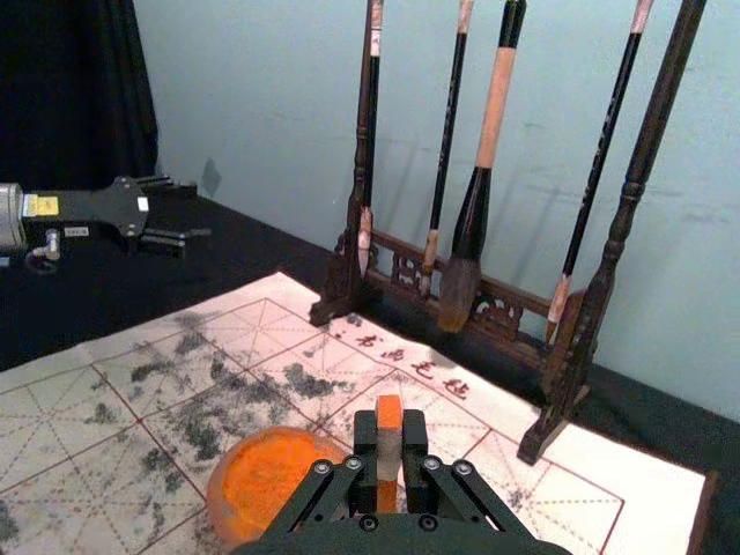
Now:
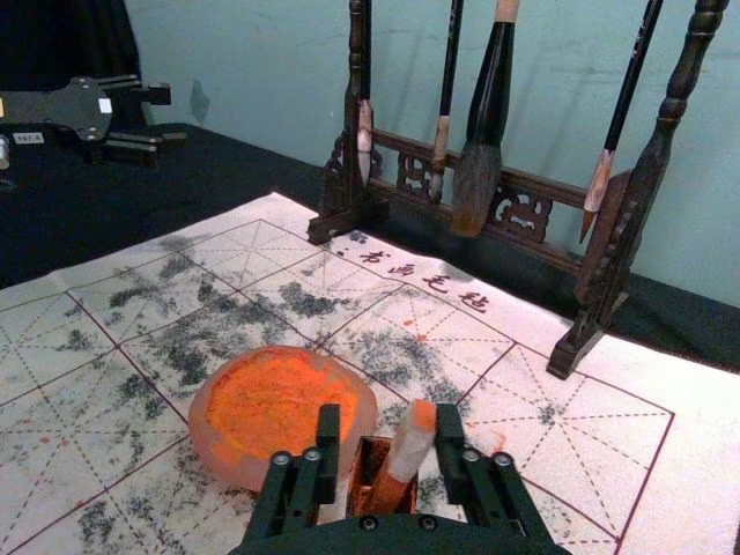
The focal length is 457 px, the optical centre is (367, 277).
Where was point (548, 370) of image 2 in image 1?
[518, 456]
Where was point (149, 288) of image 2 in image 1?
[166, 364]
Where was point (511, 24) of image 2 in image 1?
[488, 170]
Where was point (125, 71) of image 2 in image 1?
[144, 145]
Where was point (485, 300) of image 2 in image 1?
[465, 387]
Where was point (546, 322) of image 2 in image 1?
[518, 410]
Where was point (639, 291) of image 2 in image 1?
[600, 383]
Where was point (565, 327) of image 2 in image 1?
[535, 416]
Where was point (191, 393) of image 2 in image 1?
[206, 469]
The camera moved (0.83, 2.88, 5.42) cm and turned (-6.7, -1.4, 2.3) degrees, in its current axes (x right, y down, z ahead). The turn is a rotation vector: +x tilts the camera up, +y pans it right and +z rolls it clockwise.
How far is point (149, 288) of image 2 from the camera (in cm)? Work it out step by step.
Same point in image 1: (166, 364)
Lens distortion: small
Without the rotation = (166, 364) rotated by (6.7, 1.4, -2.3) degrees = (185, 317)
Parallax in x = 185 - 149 = 36 px
Pixels from centre = 185 - 367 = -182 px
Depth = (focal length * move right - pixels from centre * move ahead) / parallax = (457 * 0.83 - (-182) * 5.42) / 36 = (379.31 - (-986.44)) / 36 = 1365.75 / 36 = 37.9 cm
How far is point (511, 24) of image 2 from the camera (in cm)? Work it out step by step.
Same point in image 1: (488, 170)
Lens distortion: small
Without the rotation = (488, 170) rotated by (6.7, 1.4, -2.3) degrees = (499, 106)
Parallax in y = 106 - 24 = 82 px
Pixels from centre = 106 - 277 = -171 px
Depth = (focal length * move down - pixels from centre * move ahead) / parallax = (457 * 2.88 - (-171) * 5.42) / 82 = (1316.16 - (-926.82)) / 82 = 2242.98 / 82 = 27.4 cm
